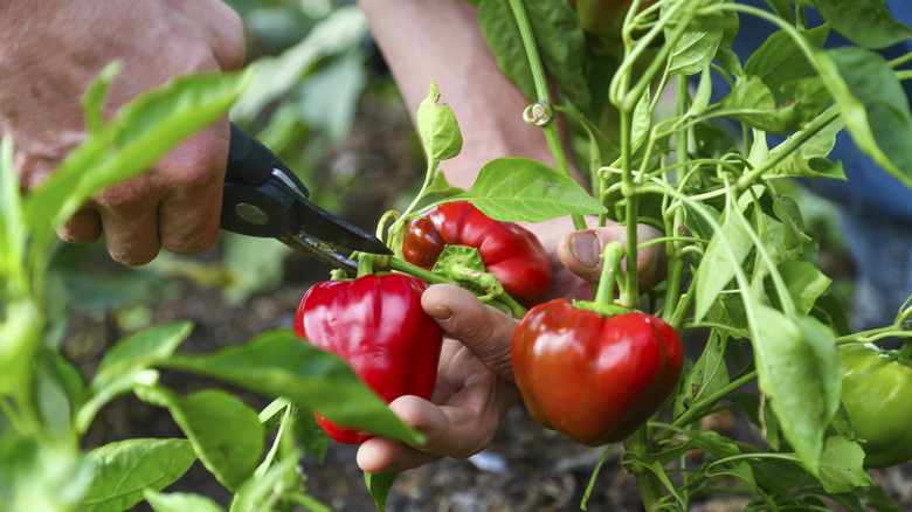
Question: Please tell me the depth of the pruning shears as seen from the camera.
Answer: 24.6 in

Question: Please tell me the depth of the ripe red pepper located at (374, 337) as seen from the camera.
Answer: 22.9 in

Question: how wide would u say the ripe red pepper located at (374, 337) is
Answer: 3.0 in

